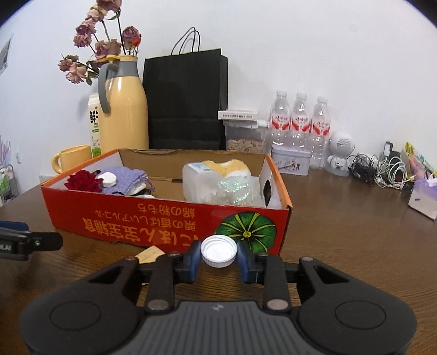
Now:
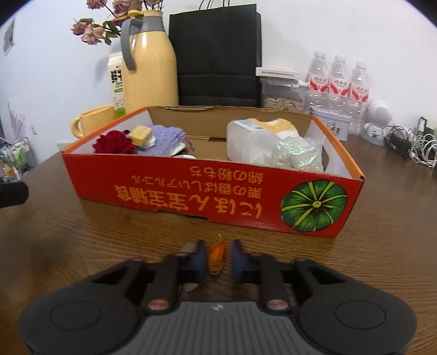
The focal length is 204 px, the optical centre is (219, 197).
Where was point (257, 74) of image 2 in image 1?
[218, 117]
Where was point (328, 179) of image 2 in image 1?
[253, 211]
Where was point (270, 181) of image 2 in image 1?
[201, 215]
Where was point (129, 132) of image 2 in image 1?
[100, 171]
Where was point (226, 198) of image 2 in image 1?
[168, 230]
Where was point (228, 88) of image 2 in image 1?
[194, 131]
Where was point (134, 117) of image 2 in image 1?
[106, 158]
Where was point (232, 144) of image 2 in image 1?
[186, 184]
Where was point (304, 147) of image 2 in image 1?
[240, 185]
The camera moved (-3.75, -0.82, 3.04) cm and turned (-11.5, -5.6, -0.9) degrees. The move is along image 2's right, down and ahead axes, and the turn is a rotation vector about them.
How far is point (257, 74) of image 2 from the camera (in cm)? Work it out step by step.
Same point in image 1: (218, 117)
Lens distortion: too large to triangulate
Depth ≈ 38.6 cm
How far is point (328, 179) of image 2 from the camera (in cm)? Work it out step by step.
Same point in image 1: (253, 211)
Lens distortion: too large to triangulate
Depth ≈ 14.1 cm
